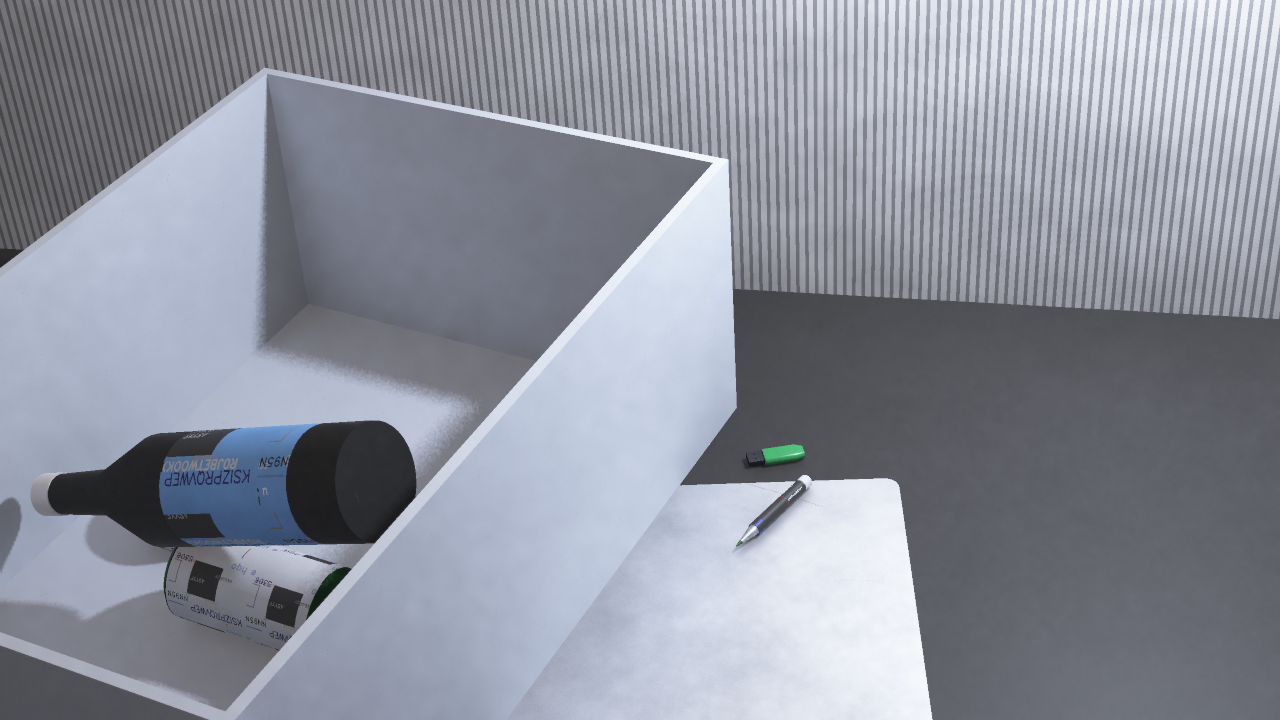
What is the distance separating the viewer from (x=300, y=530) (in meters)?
1.250

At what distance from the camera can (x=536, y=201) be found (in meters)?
1.532

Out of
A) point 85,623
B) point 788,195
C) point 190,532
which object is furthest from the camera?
point 788,195

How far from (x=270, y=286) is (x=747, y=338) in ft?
1.282

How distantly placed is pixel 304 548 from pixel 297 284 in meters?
0.312

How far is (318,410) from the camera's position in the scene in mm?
1588

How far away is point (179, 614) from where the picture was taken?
4.497ft

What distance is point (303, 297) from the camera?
5.587 feet

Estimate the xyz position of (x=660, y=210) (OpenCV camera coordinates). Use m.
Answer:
(0.015, -0.109, 1.482)

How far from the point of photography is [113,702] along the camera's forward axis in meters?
1.048

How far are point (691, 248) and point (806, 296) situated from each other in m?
0.291

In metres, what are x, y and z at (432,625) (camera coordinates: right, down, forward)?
(-0.121, 0.155, 1.185)

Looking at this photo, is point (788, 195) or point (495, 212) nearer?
point (495, 212)

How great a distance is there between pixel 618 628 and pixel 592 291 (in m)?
0.299

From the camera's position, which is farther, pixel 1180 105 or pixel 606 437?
pixel 1180 105

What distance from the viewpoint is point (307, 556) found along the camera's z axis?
1.353 metres

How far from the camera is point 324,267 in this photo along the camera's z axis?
1678 mm

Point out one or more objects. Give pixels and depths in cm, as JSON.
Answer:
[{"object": "pen", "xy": [776, 508], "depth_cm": 145.1}, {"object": "bottle", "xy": [247, 486], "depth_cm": 125.9}]
